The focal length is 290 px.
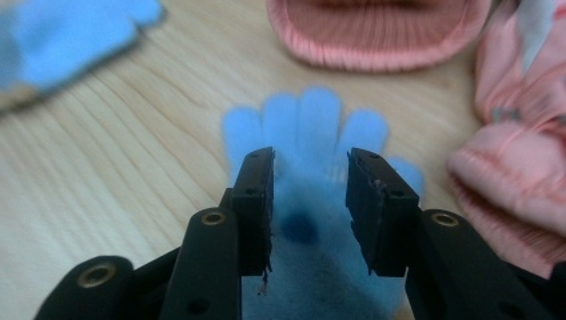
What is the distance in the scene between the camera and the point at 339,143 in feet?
0.43

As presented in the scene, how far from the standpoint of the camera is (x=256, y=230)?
2.84 inches

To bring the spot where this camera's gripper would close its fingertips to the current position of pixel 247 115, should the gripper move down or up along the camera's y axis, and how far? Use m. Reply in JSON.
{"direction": "up", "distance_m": 0.028}

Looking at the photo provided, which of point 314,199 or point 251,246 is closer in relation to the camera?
point 251,246

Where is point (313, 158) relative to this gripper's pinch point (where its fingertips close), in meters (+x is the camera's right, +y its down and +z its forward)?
(0.003, -0.007, 0.005)

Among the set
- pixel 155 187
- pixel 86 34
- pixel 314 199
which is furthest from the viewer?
pixel 86 34

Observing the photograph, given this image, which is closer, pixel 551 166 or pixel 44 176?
pixel 551 166

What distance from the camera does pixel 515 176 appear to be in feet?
0.30

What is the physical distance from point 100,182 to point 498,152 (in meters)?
0.16

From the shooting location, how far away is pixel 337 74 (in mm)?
156

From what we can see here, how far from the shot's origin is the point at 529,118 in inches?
4.08

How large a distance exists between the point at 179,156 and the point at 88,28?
0.314ft

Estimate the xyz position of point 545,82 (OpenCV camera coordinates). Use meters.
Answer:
(0.098, -0.029, 0.108)

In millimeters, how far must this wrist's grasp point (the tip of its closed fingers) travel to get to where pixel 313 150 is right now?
15

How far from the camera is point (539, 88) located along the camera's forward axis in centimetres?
10.8

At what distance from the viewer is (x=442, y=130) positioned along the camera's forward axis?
14.0cm

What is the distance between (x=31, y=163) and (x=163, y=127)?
6.1cm

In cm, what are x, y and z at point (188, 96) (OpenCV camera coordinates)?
(-4.8, -3.3, 15.0)

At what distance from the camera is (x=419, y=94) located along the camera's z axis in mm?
150

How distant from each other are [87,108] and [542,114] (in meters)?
0.20

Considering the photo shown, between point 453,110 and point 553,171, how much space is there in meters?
0.07

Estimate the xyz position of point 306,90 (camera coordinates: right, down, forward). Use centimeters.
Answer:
(1.2, -3.6, 15.1)

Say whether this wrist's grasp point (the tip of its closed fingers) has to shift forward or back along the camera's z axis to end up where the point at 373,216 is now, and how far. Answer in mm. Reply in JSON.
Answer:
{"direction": "back", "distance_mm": 38}

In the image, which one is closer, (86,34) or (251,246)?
(251,246)

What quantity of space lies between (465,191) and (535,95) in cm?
4.3

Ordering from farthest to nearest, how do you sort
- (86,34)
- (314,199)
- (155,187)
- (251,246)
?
1. (86,34)
2. (155,187)
3. (314,199)
4. (251,246)

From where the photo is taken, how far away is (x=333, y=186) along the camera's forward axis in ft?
0.36
